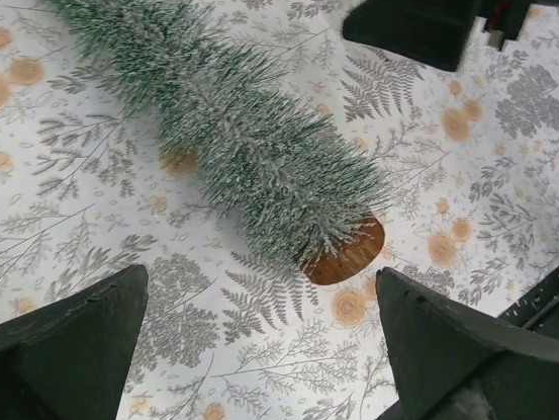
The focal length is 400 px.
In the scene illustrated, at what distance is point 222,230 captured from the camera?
395 mm

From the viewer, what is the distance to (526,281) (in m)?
0.52

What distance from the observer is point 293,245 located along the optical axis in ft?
1.12

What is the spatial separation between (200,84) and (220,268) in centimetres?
17.3

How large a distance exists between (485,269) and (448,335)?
0.47 metres

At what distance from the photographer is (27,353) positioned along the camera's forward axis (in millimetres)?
72

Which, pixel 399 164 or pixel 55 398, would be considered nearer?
pixel 55 398

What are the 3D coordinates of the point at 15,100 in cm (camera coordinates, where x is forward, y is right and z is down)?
(35.4, -24.4, -10.1)

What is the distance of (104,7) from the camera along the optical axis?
327 millimetres

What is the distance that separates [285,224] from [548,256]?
41.9 centimetres

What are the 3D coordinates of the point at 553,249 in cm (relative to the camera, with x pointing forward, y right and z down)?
(54.7, 37.4, 5.4)

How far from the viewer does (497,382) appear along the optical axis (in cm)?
7.2

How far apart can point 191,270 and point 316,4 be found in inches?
14.23

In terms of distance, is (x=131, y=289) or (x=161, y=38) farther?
(x=161, y=38)

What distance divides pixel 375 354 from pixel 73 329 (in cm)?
38.8

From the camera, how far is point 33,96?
0.36m

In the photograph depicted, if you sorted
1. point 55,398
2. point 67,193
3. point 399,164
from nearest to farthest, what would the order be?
point 55,398 < point 67,193 < point 399,164

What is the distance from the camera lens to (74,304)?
0.10 metres

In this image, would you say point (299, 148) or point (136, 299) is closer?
point (136, 299)

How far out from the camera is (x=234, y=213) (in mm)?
403

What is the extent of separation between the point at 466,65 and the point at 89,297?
1.977 ft

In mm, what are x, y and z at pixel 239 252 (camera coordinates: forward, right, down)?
(396, -41, 43)

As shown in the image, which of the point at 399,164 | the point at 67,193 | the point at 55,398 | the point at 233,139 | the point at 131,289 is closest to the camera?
the point at 55,398
